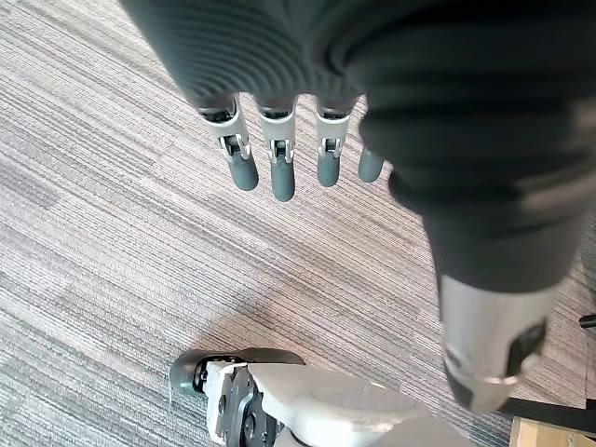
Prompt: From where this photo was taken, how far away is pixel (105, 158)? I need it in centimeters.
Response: 47.9 cm

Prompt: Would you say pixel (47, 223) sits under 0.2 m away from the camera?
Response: no

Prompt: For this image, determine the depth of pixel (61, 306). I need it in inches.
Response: 16.5 in

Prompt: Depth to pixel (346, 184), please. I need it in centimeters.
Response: 56.5 cm

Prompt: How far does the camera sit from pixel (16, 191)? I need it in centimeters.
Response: 43.9 cm

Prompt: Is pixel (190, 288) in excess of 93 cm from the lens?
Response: no

